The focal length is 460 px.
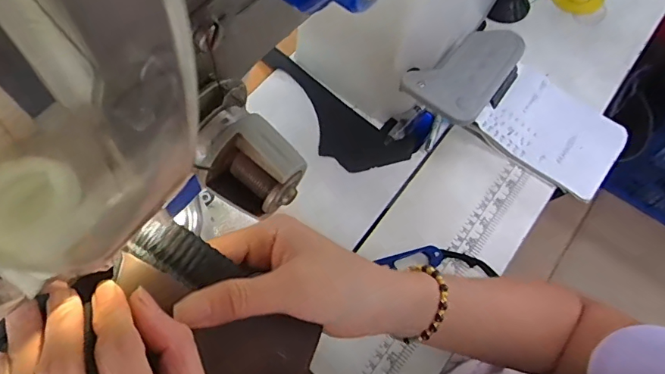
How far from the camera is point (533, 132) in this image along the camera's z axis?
1.610 feet

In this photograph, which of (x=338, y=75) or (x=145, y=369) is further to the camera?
(x=338, y=75)

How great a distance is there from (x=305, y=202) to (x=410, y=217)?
10.3 cm

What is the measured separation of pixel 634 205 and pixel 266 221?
67.85 inches

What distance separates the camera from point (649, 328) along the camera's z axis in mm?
312

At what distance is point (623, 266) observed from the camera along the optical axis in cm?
141.4

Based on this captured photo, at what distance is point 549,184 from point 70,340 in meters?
0.434

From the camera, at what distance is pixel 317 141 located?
1.539 ft

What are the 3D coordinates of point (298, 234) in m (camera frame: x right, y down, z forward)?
(-0.019, 0.025, 0.248)

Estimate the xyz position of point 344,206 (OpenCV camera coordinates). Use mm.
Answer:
(11, 19, 451)

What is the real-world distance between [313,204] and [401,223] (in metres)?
0.088

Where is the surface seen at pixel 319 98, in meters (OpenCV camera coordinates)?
(-0.014, -0.094, 0.488)

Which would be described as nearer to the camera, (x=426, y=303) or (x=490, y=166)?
(x=426, y=303)

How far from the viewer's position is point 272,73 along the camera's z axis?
0.497 m

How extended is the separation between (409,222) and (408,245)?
22 mm

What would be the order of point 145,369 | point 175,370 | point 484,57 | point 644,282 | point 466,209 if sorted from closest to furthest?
point 145,369
point 175,370
point 484,57
point 466,209
point 644,282

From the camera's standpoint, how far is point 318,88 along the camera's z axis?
1.614ft

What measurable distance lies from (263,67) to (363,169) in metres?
0.157

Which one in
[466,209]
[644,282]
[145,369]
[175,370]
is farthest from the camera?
[644,282]

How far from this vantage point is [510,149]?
0.481 metres

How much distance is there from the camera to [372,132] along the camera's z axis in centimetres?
48.4

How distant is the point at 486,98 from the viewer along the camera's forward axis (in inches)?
15.74

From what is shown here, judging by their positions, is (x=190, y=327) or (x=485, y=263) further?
(x=485, y=263)
